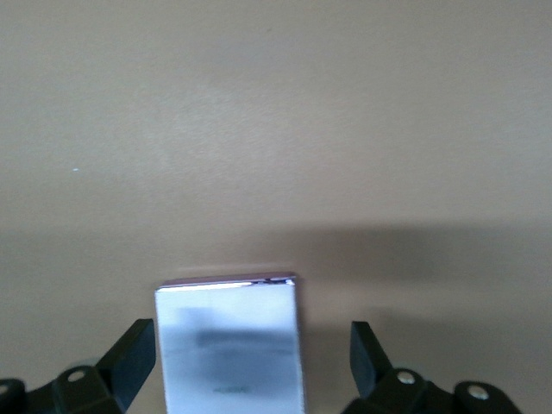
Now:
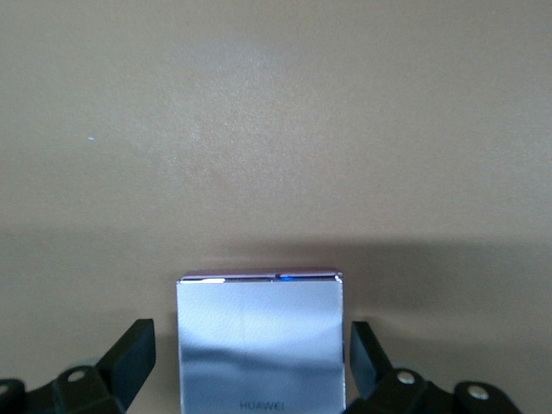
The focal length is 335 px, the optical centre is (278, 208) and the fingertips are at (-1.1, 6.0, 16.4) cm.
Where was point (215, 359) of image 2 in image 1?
[191, 354]
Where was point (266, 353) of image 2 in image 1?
[234, 346]
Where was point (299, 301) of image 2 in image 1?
[258, 302]
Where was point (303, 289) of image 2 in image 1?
[260, 292]
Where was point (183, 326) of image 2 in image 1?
[162, 327]
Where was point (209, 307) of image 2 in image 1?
[183, 310]
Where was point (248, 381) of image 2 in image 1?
[220, 371]
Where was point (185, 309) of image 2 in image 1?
[163, 313]
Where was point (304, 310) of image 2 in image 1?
[263, 310]
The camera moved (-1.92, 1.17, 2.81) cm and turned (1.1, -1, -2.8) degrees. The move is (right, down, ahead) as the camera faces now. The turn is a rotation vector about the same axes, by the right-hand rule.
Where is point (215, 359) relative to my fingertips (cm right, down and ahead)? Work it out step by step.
In image 1: (191, 354)
Lens distortion: small
Without the rotation = (191, 354) rotated by (-1.1, 1, 2.8) degrees = (189, 357)
Parallax in x = 189 - 215 = -26 px
Pixels from centre = 189 - 278 = -89 px
Depth = (focal length · move right - pixels from centre · move ahead) / parallax = (335 · (-1.92) - (-89) · 2.81) / (-26) = (-643.2 - (-250.09)) / (-26) = -393.11 / (-26) = 15.1 cm
Right of the camera = (x - centre x) · depth / focal length = (215 - 278) · 15.1 / 335 = -2.8 cm
Down from the camera = (y - centre y) · depth / focal length = (359 - 208) · 15.1 / 335 = 6.8 cm
From the fingertips = (right, down, depth) - fingertips = (-2.8, 6.8, 15.1) - (-1.1, 6.0, 16.4) = (-1.7, 0.8, -1.3) cm
Between the fingers? yes
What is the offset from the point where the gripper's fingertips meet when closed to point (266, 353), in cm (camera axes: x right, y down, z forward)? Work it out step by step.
In image 1: (234, 346)
Lens distortion: small
Without the rotation = (234, 346) rotated by (-1.1, 1, 2.8) degrees = (233, 351)
Parallax in x = 233 - 266 = -33 px
Pixels from centre = 233 - 278 = -45 px
Depth = (focal length · move right - pixels from centre · move ahead) / parallax = (335 · (-1.92) - (-45) · 2.81) / (-33) = (-643.2 - (-126.45)) / (-33) = -516.75 / (-33) = 15.7 cm
Right of the camera = (x - centre x) · depth / focal length = (266 - 278) · 15.7 / 335 = -0.6 cm
Down from the camera = (y - centre y) · depth / focal length = (353 - 208) · 15.7 / 335 = 6.8 cm
From the fingertips = (right, down, depth) - fingertips = (-0.6, 6.8, 15.7) - (-1.1, 6.0, 16.4) = (0.5, 0.8, -0.7) cm
Between the fingers? yes
